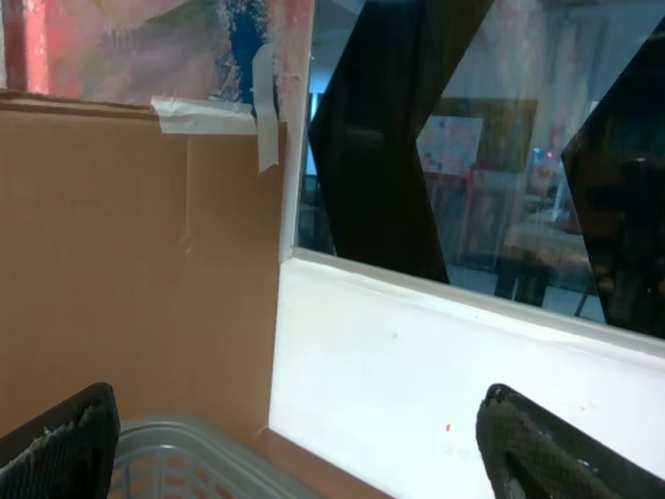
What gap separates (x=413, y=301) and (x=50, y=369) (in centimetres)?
51.1

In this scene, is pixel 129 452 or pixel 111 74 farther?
pixel 111 74

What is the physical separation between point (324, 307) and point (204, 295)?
8.85 inches

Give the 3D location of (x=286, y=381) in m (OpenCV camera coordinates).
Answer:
(-0.093, 0.260, 0.881)

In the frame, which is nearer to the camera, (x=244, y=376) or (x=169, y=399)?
(x=169, y=399)

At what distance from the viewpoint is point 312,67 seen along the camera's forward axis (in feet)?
2.604

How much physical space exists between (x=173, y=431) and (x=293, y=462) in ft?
1.421

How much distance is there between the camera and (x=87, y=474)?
0.083 metres

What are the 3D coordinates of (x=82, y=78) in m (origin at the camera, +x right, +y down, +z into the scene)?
(-0.274, -0.188, 0.469)

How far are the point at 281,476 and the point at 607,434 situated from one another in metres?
0.439

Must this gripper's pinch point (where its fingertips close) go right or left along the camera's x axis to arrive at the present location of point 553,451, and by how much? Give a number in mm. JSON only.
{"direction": "right", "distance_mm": 43}

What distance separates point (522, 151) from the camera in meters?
0.632

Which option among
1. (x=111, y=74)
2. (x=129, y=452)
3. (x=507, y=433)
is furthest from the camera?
(x=111, y=74)

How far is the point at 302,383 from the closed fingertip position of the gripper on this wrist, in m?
0.798

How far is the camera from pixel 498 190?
0.658 m

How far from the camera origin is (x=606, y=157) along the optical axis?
1.910 feet

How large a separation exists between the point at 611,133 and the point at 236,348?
24.81 inches

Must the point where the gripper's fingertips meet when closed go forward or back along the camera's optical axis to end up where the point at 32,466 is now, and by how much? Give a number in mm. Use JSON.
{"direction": "back", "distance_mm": 30}

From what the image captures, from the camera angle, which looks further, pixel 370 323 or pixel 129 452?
pixel 370 323

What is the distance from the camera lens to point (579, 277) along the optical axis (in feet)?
2.030

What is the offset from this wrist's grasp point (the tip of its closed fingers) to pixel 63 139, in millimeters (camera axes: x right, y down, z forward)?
(-280, -152, 363)

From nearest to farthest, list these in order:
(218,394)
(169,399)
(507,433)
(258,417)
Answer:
(507,433) < (169,399) < (218,394) < (258,417)

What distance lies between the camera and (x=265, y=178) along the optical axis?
2.442 feet

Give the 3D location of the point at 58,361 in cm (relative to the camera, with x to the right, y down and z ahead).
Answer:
(-32.3, 13.2, 50.3)

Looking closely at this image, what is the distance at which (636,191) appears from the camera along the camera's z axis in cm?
57.1

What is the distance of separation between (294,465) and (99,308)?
19.29 inches

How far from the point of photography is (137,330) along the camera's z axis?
59.0 centimetres
